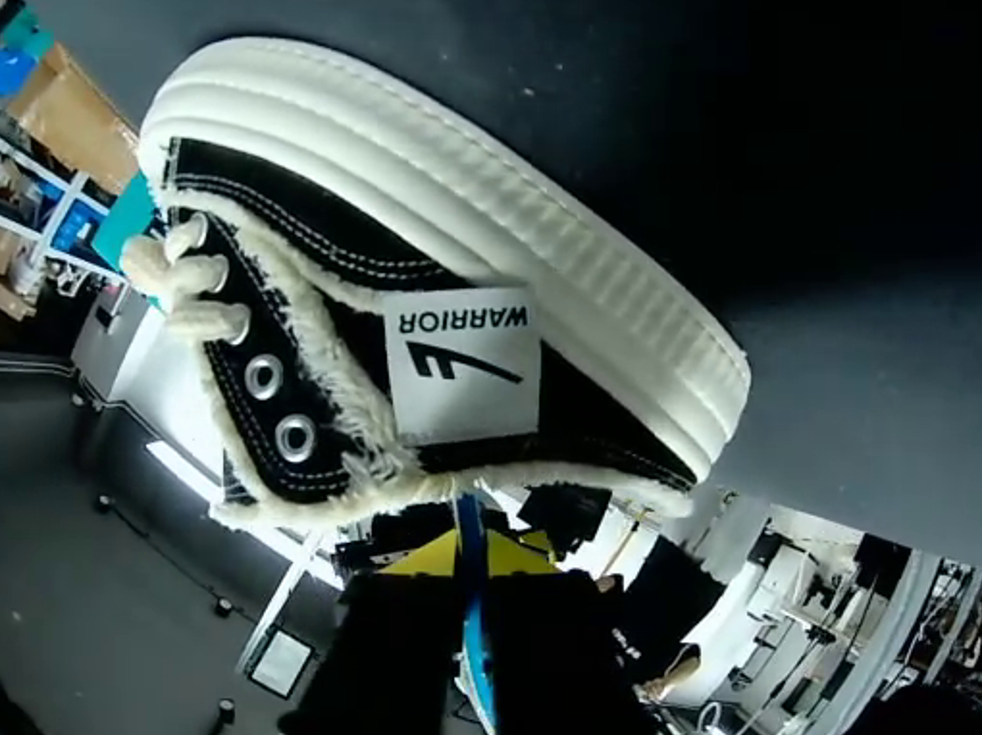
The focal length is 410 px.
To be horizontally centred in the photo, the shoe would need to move right.
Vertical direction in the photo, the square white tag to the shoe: up.
